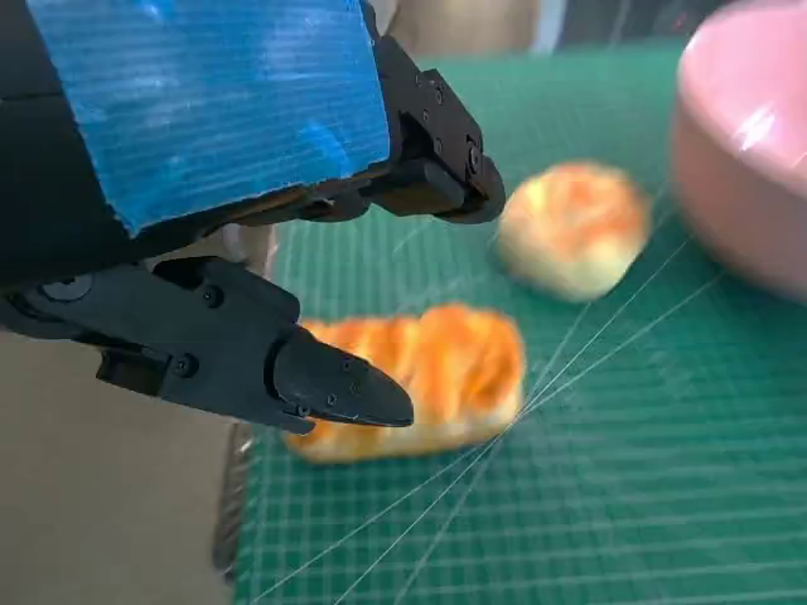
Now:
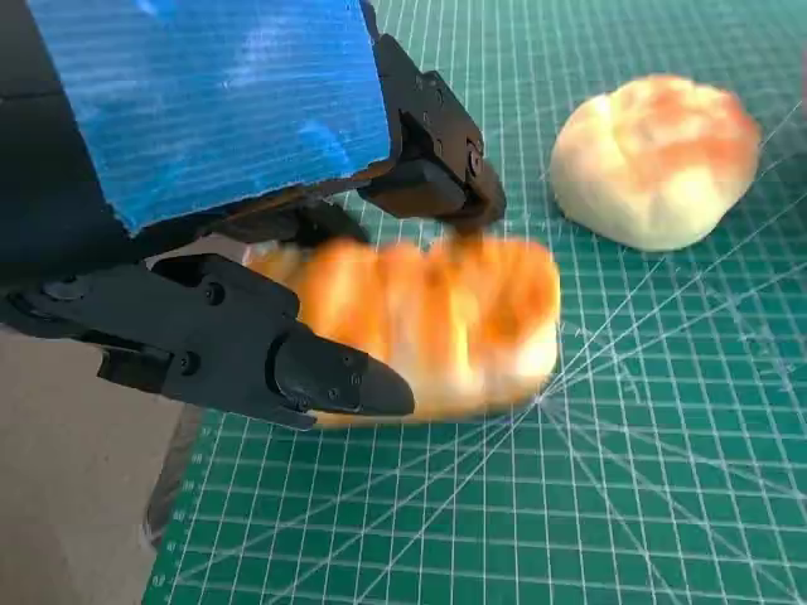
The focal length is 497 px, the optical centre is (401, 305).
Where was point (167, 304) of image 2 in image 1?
on the gripper
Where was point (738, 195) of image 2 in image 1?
[632, 259]
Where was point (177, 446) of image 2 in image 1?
[229, 496]
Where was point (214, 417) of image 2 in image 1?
[258, 468]
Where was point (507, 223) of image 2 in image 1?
[467, 286]
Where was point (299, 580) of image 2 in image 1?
[352, 585]
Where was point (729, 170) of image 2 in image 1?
[624, 244]
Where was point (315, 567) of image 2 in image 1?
[363, 573]
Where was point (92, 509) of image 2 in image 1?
[165, 557]
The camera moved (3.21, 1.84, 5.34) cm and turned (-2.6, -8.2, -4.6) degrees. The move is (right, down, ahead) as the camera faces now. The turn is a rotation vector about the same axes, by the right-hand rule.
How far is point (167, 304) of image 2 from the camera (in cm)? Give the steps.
In image 1: it moves with the camera, so can't triangulate
Depth by eye ≈ 7.7 cm
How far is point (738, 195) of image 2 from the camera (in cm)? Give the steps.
In image 1: (632, 259)
Lens distortion: small
Without the rotation = (632, 259) rotated by (2.6, 8.2, 4.6) degrees = (731, 255)
Shift in y = 255 − 195 = 60 px
Pixels from centre = 255 − 305 = -50 px
Depth = (focal length × move down − pixels from centre × move ahead) ÷ shift = (497 × 1.84 − (-50) × 5.34) ÷ 60 = (914.48 − (-267)) ÷ 60 = 1181.48 ÷ 60 = 19.7 cm
